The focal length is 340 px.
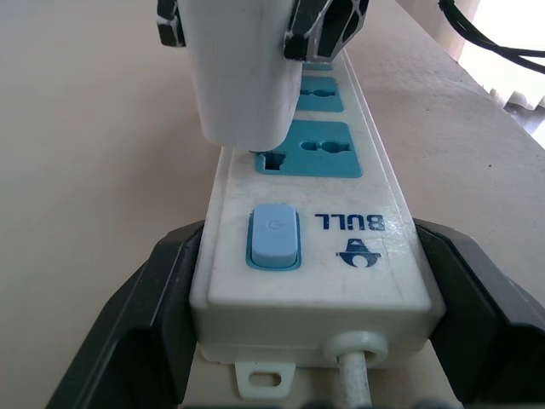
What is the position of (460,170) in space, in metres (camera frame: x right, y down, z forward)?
(0.093, -0.017, 0.165)

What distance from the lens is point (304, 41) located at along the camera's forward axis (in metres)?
0.07

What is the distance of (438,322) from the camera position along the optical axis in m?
0.08

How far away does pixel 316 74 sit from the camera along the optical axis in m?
0.16

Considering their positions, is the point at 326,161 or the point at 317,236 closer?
the point at 317,236

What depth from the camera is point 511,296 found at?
6.3cm

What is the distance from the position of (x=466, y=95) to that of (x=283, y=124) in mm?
187

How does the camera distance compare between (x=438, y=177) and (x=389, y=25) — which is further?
(x=389, y=25)

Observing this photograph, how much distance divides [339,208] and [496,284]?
4.0 centimetres

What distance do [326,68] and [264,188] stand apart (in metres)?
0.10

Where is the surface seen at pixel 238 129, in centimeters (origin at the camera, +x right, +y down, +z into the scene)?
(-0.9, -2.1, 9.1)

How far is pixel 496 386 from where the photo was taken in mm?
65

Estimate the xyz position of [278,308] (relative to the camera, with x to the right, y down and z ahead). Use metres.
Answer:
(0.001, 0.023, 0.074)

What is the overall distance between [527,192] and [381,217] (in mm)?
109

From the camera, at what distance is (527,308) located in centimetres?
6.1

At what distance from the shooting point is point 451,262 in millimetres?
75

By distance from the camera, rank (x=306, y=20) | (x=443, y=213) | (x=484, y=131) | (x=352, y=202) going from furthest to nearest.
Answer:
1. (x=484, y=131)
2. (x=443, y=213)
3. (x=352, y=202)
4. (x=306, y=20)

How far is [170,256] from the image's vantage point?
0.08 meters

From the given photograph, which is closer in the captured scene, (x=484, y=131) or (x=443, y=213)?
(x=443, y=213)

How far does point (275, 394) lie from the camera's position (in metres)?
0.09

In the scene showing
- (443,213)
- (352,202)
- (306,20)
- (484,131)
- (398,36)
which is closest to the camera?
(306,20)

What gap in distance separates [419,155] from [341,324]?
0.13 metres

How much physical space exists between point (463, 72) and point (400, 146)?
0.412ft
